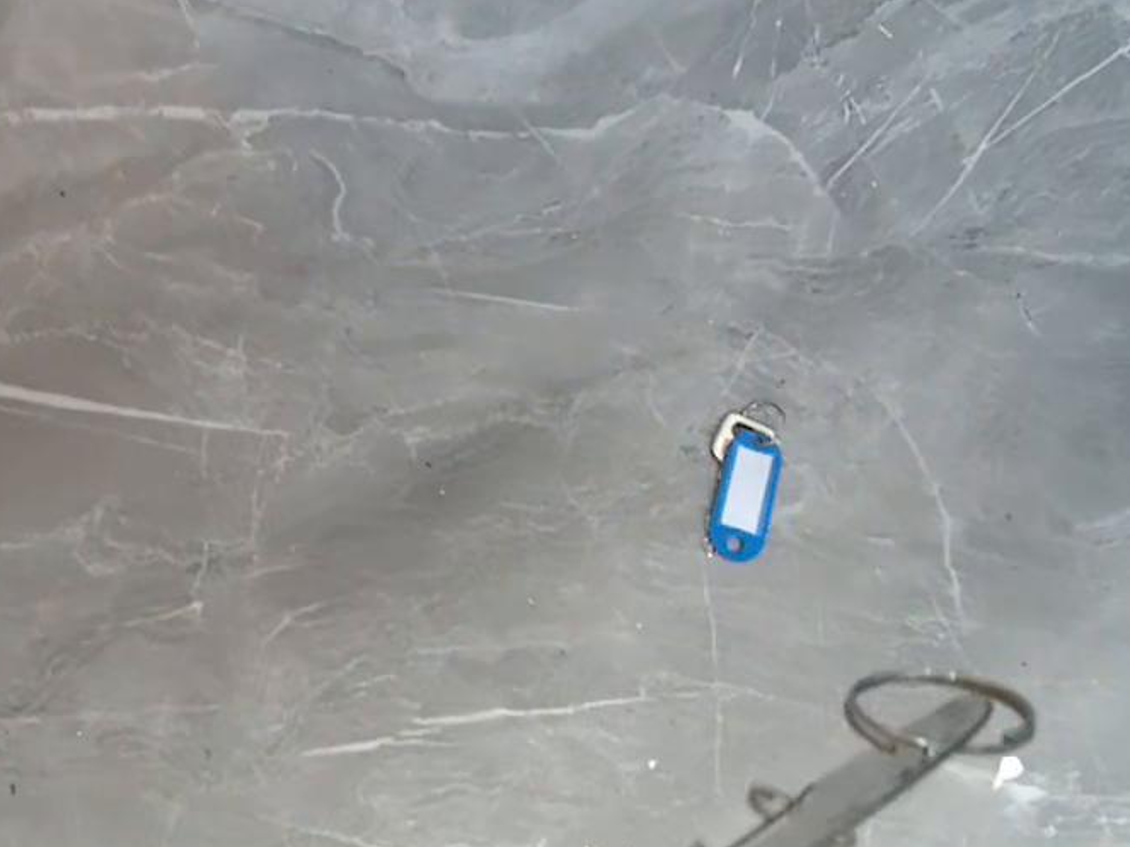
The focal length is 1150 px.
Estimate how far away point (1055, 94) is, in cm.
49.3
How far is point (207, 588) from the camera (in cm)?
43.2
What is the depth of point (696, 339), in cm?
46.0
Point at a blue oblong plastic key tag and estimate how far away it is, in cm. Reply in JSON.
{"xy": [752, 459], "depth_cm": 44.0}
